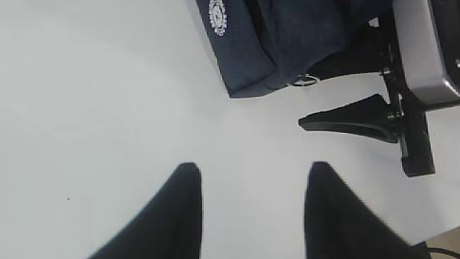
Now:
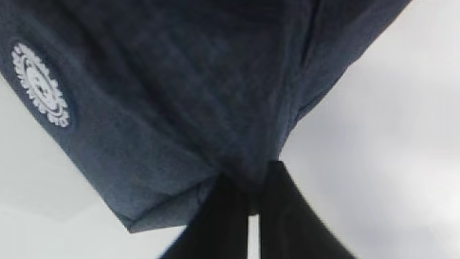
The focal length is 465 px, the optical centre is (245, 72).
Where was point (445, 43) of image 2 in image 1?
hidden
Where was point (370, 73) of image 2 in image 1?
hidden
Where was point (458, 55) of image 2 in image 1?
hidden
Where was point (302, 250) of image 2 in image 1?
on the gripper
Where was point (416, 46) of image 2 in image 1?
hidden
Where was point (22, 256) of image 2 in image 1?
[181, 98]
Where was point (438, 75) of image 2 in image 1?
hidden
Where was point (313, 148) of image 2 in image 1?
[347, 91]
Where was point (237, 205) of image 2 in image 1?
on the gripper
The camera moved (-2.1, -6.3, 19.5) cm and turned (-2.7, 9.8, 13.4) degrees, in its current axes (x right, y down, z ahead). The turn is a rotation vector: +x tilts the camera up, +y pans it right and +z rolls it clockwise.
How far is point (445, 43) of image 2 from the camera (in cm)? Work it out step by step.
Same point in image 1: hidden, so can't triangulate
Depth ~ 31.6 cm
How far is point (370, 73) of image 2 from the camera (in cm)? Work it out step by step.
Same point in image 1: hidden, so can't triangulate
Depth ~ 29.7 cm
